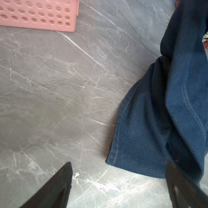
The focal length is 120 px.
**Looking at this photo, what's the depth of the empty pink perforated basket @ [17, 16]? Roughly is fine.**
Approx. 209 millimeters.

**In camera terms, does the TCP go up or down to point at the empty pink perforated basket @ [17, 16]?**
Up.

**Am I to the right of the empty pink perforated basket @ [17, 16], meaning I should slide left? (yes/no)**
Yes.

